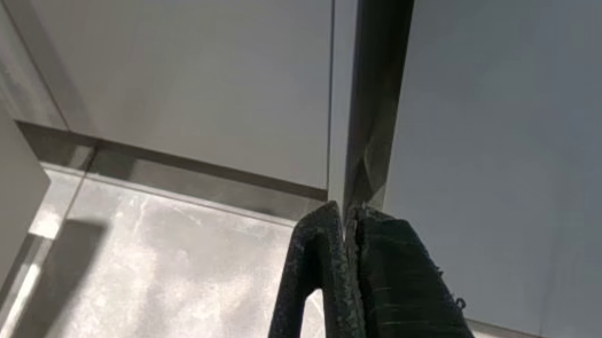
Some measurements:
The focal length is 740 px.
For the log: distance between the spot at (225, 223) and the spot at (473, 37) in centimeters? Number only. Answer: 54.4
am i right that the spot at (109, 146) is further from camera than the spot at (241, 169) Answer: yes
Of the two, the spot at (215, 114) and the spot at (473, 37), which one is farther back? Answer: spot at (215, 114)
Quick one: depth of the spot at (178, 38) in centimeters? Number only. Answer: 68.9
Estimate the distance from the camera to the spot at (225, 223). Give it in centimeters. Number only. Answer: 94.8
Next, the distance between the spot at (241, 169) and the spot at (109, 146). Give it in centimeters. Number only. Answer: 23.4
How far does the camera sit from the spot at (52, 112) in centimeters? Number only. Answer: 87.4
